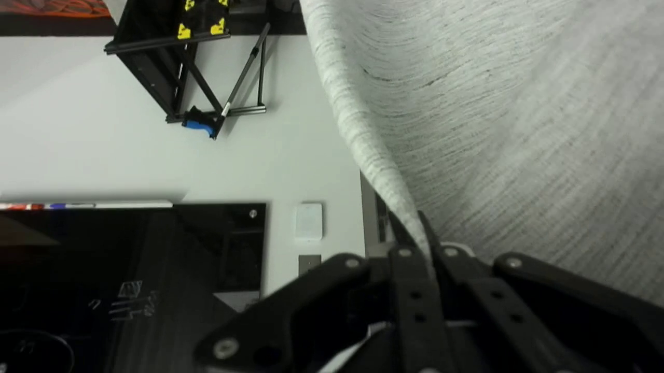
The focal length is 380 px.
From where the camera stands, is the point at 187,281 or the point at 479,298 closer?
the point at 479,298

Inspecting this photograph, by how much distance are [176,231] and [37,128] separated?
0.779 m

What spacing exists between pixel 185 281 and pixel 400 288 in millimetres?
1261

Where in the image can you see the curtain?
(467, 104)

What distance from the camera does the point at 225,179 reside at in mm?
1422

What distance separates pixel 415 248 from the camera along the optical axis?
130 millimetres

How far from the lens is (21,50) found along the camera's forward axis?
1.720 metres

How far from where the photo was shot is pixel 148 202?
1374 millimetres

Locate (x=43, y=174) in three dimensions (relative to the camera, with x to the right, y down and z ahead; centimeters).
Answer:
(-108.7, -4.9, 142.3)

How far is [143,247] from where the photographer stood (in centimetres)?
128.4

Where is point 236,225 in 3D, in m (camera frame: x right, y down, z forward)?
(-0.341, 0.130, 1.329)

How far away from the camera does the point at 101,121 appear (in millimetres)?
1541

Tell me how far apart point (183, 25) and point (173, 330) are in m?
0.946

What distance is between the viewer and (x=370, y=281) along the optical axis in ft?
0.398

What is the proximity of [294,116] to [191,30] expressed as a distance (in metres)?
0.506

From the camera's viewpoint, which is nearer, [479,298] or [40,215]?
[479,298]

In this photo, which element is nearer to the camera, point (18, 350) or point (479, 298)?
point (479, 298)

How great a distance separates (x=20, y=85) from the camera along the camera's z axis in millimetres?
1624
